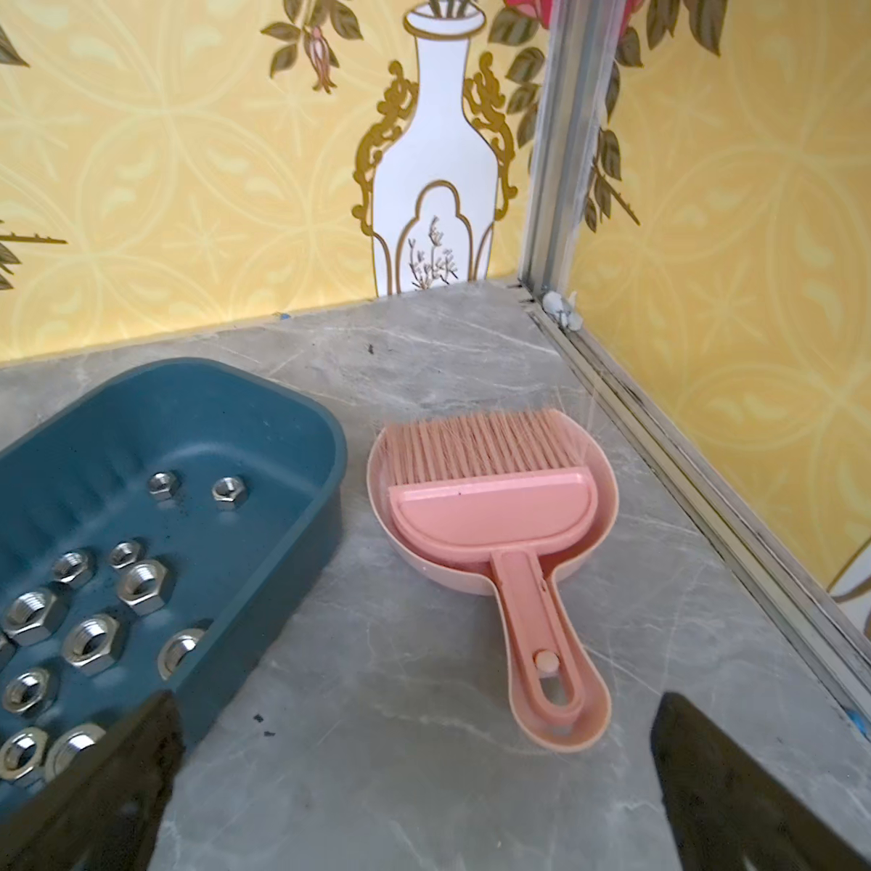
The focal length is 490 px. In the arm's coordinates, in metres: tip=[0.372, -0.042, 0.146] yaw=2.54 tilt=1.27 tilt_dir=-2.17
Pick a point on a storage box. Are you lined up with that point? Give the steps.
Storage box: pixel (180, 422)
Going straight down, the gripper lands at: (410, 855)
Error right in the picture ≈ -0.152 m
Error up in the picture ≈ 0.207 m
Picture right, in the arm's axes = (cos(yaw), sin(yaw)) = (cos(2.54), sin(2.54)) = (-0.824, 0.566)
Picture up, in the arm's axes = (-sin(yaw), cos(yaw)) = (-0.566, -0.824)
Move = error right * picture right + error up * picture up = -0.152 * (-0.824, 0.566) + 0.207 * (-0.566, -0.824) = (0.008, -0.257) m
Goal = tip + move = (0.372, -0.042) + (0.008, -0.257) = (0.380, -0.299) m
Length of the move = sqrt(0.008^2 + (-0.257)^2) = 0.257 m
Lined up (within 0.02 m)? 0.257 >= 0.02, so no
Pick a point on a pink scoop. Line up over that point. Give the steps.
Pink scoop: pixel (488, 528)
Going straight down, the gripper lands at: (410, 855)
Error right in the picture ≈ 0.045 m
Error up in the picture ≈ 0.132 m
Picture right, in the arm's axes = (cos(yaw), sin(yaw)) = (cos(2.54), sin(2.54)) = (-0.824, 0.566)
Picture up, in the arm's axes = (-sin(yaw), cos(yaw)) = (-0.566, -0.824)
Move = error right * picture right + error up * picture up = 0.045 * (-0.824, 0.566) + 0.132 * (-0.566, -0.824) = (-0.112, -0.083) m
Goal = tip + move = (0.372, -0.042) + (-0.112, -0.083) = (0.260, -0.125) m
Length of the move = sqrt((-0.112)^2 + (-0.083)^2) = 0.139 m
Lined up before the move (within 0.02 m)? 0.139 >= 0.02, so no
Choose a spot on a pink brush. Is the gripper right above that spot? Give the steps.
Pink brush: pixel (481, 452)
Going straight down, the gripper lands at: (410, 855)
Error right in the picture ≈ 0.049 m
Error up in the picture ≈ 0.192 m
Picture right, in the arm's axes = (cos(yaw), sin(yaw)) = (cos(2.54), sin(2.54)) = (-0.824, 0.566)
Picture up, in the arm's axes = (-sin(yaw), cos(yaw)) = (-0.566, -0.824)
Move = error right * picture right + error up * picture up = 0.049 * (-0.824, 0.566) + 0.192 * (-0.566, -0.824) = (-0.149, -0.130) m
Goal = tip + move = (0.372, -0.042) + (-0.149, -0.130) = (0.223, -0.172) m
Length of the move = sqrt((-0.149)^2 + (-0.130)^2) = 0.198 m
Lined up (within 0.02 m)? 0.198 >= 0.02, so no
